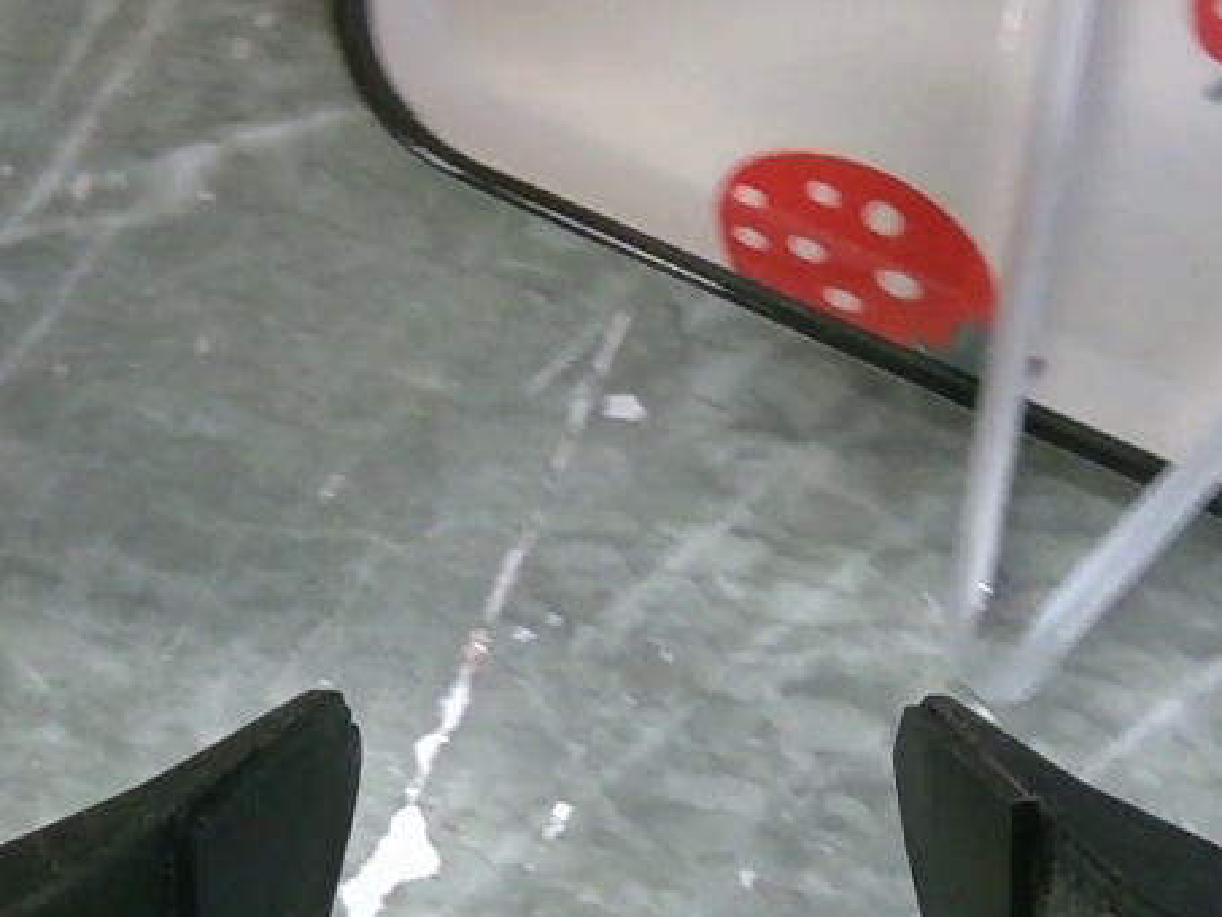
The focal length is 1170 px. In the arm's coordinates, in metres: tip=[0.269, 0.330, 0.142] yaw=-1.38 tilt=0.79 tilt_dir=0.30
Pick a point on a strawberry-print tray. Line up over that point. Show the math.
Strawberry-print tray: at (737, 95)
Where the gripper would land: (708, 605)
Error right in the image ≈ 0.007 m
Error up in the image ≈ 0.118 m
Image right, in the arm's axes = (cos(yaw), sin(yaw)) = (cos(-1.38), sin(-1.38)) = (0.190, -0.982)
Image up, in the arm's axes = (-sin(yaw), cos(yaw)) = (0.982, 0.190)
Move = error right × image right + error up × image up = 0.007 × (0.190, -0.982) + 0.118 × (0.982, 0.190) = (0.117, 0.016) m
New position = tip + move = (0.269, 0.330) + (0.117, 0.016) = (0.386, 0.346) m
Length of the move = √(0.117² + 0.016²) = 0.118 m
Lined up to begin with (within 0.02 m)? 0.118 ≥ 0.02, so no
